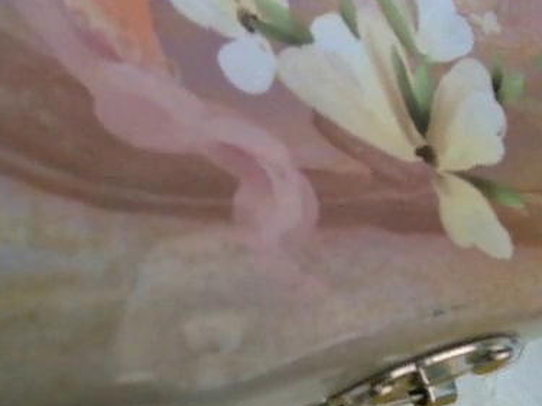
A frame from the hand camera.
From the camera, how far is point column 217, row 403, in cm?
4.0
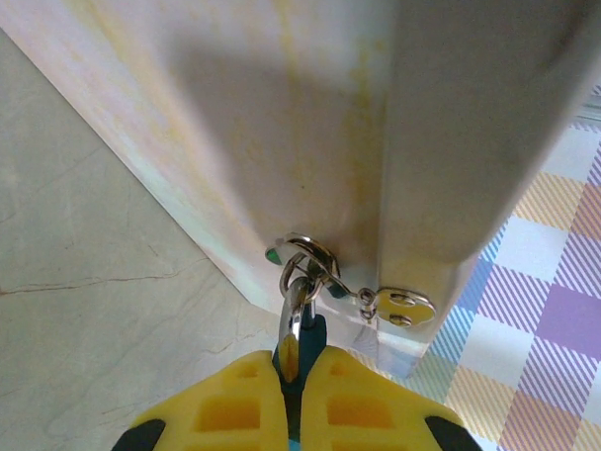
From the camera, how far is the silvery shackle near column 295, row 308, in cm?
8.6
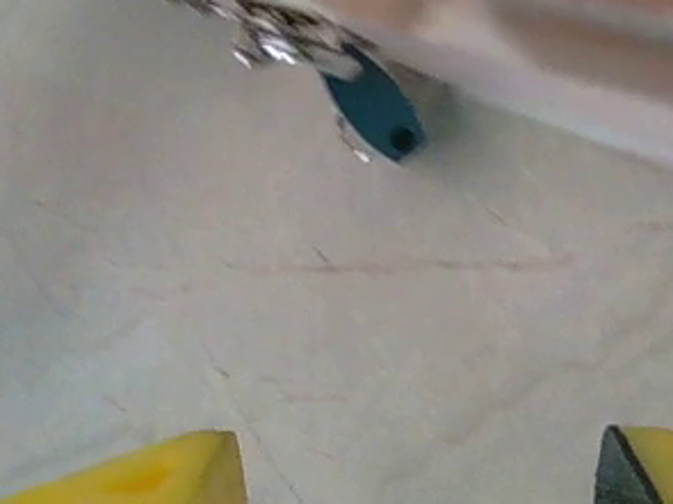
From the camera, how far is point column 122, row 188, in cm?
27.3
